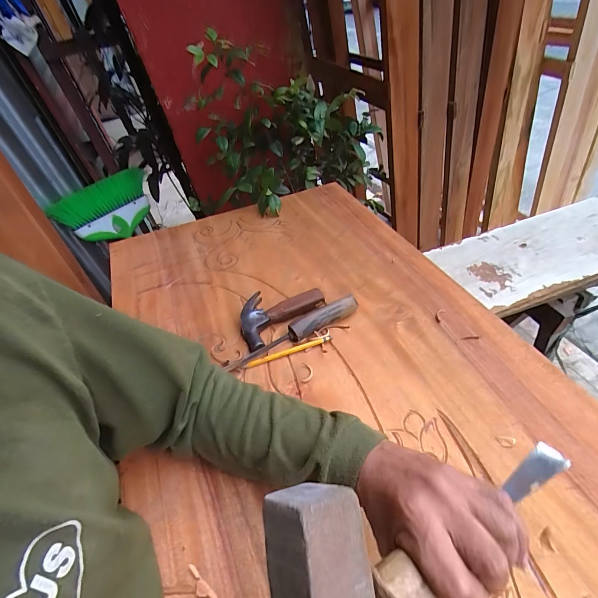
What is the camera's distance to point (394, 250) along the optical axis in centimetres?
68.2

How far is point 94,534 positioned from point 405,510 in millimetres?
217

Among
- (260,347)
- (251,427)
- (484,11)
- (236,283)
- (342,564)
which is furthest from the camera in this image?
(484,11)

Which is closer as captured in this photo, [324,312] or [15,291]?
[15,291]

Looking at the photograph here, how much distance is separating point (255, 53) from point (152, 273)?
0.55 meters

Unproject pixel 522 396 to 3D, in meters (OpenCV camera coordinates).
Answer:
(0.295, 0.128, 0.446)

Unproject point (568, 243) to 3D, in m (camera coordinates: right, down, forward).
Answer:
(0.542, -0.111, 0.678)

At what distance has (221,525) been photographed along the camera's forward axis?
0.37 m

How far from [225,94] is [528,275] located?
78.7 cm

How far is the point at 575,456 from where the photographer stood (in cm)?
39.4

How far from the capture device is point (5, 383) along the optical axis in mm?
189

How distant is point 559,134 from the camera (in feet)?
4.17

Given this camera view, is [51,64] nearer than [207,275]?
No

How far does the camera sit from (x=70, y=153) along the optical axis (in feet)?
3.44

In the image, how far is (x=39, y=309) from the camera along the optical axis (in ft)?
0.70

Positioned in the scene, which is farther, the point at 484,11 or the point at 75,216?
the point at 75,216

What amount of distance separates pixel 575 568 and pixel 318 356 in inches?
13.76

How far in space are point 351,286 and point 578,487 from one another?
0.40 meters

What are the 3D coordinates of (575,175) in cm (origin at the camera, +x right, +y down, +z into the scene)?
(124.9, -55.7, 152.5)

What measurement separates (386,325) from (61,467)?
17.83 inches

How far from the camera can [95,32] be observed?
1007mm

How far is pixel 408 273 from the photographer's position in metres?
0.64

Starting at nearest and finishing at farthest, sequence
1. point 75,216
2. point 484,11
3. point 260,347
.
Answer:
point 260,347 → point 484,11 → point 75,216
